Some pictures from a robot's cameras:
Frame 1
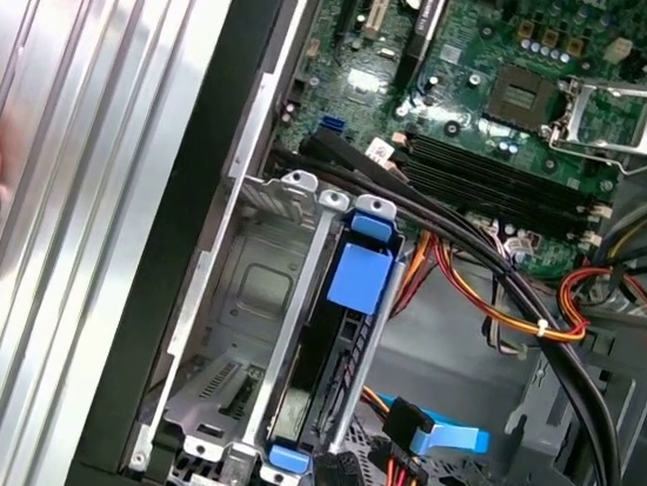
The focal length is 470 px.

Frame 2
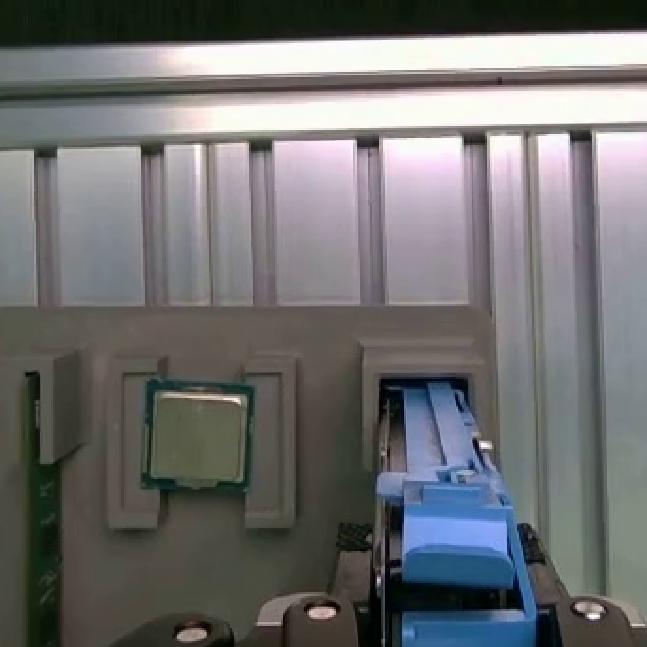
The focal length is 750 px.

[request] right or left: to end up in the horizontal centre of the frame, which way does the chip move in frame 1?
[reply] left
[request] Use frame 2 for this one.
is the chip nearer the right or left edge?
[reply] left
